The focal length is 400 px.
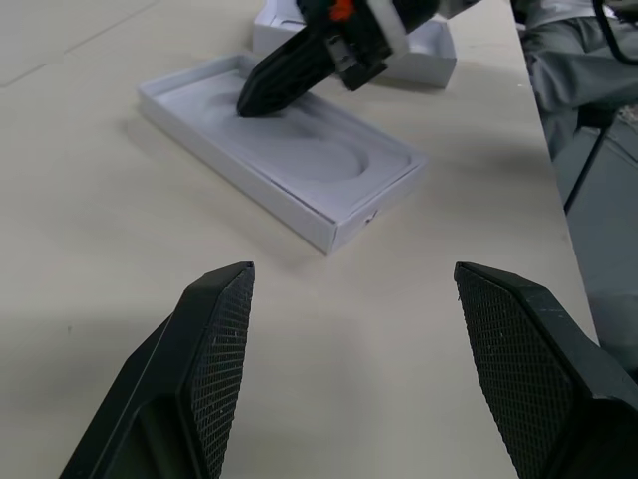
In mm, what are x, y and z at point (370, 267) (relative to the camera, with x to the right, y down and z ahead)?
(25, 13, 194)

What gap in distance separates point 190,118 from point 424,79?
0.21m

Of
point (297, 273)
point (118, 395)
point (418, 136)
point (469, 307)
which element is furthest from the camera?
point (418, 136)

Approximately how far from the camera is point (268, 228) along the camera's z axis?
0.20 m

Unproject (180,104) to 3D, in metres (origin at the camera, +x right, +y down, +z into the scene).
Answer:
(-0.093, -0.092, 0.261)

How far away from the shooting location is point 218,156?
0.732ft

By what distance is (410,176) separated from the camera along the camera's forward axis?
227 millimetres

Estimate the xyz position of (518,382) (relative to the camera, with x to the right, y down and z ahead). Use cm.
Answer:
(3.7, 2.6, 7.1)

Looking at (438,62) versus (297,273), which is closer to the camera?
(297,273)

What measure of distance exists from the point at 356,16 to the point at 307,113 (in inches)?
2.89

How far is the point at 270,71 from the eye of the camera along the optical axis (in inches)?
9.42

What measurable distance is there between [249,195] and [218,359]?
153mm

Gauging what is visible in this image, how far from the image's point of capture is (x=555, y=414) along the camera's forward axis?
61 mm

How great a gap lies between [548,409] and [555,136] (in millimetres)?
1080

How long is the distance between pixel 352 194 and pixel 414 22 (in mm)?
104

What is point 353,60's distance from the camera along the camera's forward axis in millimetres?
225

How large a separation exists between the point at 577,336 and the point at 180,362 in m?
0.07

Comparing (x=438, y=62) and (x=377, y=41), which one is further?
(x=438, y=62)

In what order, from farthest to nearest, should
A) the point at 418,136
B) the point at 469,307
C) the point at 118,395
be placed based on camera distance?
the point at 418,136, the point at 469,307, the point at 118,395

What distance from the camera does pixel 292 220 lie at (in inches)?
7.99

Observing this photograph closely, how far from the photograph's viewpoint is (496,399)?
8.0 centimetres

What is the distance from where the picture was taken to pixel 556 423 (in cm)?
6.1

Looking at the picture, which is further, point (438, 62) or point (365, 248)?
point (438, 62)
